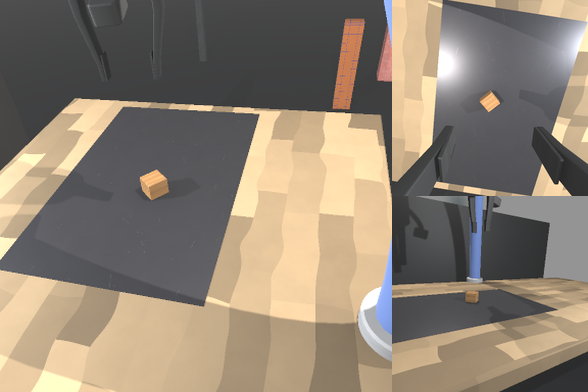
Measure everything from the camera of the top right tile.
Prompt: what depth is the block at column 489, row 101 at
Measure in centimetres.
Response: The block at column 489, row 101 sits 28.3 centimetres from the camera.

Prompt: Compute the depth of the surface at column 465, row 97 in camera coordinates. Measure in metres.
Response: Seen from the camera, the surface at column 465, row 97 lies at a depth of 0.308 metres.

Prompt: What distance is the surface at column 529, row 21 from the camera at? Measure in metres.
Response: Relative to the camera, the surface at column 529, row 21 sits at a depth of 0.274 metres.

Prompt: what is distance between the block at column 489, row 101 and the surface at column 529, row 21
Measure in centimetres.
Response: The Euclidean distance from the block at column 489, row 101 to the surface at column 529, row 21 measures 18.9 centimetres.

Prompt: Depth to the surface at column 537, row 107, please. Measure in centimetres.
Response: The surface at column 537, row 107 lies at roughly 32.6 centimetres from the camera.

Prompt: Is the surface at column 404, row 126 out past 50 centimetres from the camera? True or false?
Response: false

